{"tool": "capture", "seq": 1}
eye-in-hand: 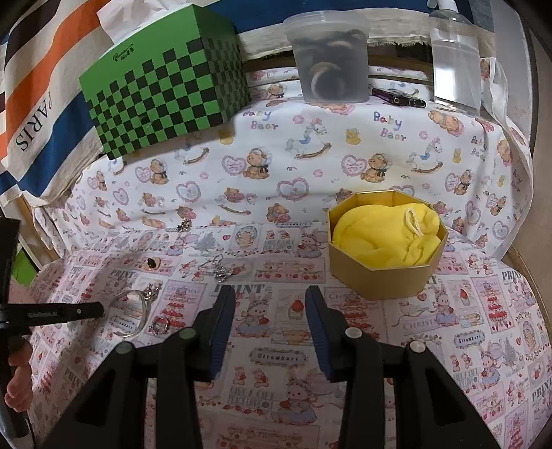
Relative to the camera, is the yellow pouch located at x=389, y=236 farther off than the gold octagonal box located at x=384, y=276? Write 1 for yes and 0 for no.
1

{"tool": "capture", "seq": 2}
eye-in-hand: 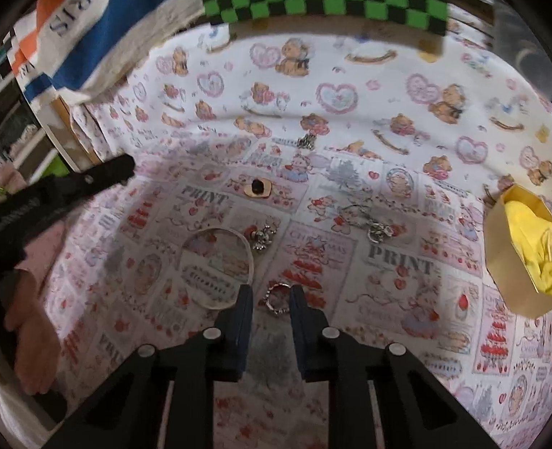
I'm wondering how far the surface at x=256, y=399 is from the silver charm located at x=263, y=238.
Straight line: 11.1 cm.

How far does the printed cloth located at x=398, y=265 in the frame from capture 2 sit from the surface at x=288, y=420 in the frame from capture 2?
Estimated: 12.4 cm.

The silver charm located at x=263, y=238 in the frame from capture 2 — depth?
I'd estimate 16.2 cm.

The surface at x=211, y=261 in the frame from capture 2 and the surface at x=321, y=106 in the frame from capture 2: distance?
15.8 cm

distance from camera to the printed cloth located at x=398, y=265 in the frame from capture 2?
I'd say 13.6 cm.

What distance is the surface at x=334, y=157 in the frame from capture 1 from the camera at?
Roughly 21.8 cm from the viewpoint.

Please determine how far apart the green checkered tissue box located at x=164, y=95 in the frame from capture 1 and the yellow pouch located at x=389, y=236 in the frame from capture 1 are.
That's roughly 26.7 cm.

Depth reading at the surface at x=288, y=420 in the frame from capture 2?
Its depth is about 9.0 cm.

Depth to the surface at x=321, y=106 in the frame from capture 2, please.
I'd estimate 17.2 cm.

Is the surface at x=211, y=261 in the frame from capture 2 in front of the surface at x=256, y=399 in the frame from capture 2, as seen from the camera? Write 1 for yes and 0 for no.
0

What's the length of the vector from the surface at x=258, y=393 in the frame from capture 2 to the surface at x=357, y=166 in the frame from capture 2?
Roughly 19.7 cm in a straight line.

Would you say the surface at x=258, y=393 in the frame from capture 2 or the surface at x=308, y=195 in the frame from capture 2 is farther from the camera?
The surface at x=308, y=195 in the frame from capture 2 is farther.

